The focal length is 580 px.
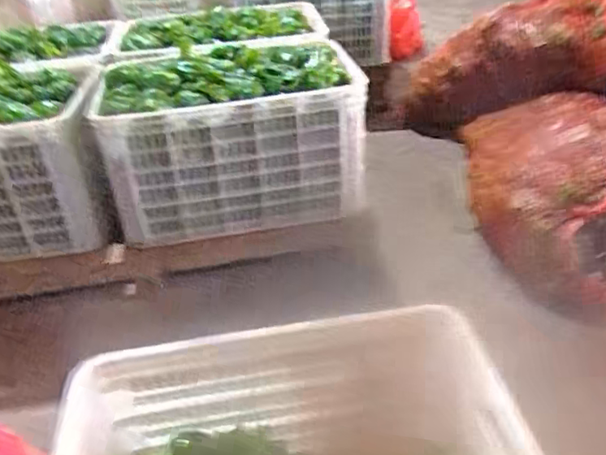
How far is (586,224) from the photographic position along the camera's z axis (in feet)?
3.835

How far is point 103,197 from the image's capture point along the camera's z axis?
43.31 inches

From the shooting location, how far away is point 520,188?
1.273 metres

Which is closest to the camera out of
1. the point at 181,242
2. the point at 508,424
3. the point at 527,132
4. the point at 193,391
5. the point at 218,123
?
the point at 508,424

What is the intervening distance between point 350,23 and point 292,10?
21.7 centimetres

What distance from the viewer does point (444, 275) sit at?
1455 millimetres

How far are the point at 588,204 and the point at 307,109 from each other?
58.4cm

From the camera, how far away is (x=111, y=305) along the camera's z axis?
1213 mm

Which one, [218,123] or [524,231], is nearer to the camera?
[218,123]

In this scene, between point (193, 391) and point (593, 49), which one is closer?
point (193, 391)

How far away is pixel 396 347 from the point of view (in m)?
0.819

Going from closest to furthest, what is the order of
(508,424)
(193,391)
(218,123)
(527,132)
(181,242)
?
1. (508,424)
2. (193,391)
3. (218,123)
4. (181,242)
5. (527,132)

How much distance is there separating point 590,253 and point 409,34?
48.32 inches

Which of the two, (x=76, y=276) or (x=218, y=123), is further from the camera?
(x=76, y=276)

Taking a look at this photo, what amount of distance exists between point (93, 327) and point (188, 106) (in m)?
0.518

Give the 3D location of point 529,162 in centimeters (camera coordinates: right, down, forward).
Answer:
(51.0, -14.6, 131.8)

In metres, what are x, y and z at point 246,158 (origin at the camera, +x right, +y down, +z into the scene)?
(-0.106, -0.131, 1.100)

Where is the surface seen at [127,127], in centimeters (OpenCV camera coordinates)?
(-31.1, -17.7, 104.0)

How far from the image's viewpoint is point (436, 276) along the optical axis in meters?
1.472

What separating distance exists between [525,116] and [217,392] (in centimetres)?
100.7

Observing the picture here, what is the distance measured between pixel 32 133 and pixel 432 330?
779 mm

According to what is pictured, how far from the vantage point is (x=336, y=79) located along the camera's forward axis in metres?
1.071

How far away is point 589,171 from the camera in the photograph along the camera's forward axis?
3.907ft
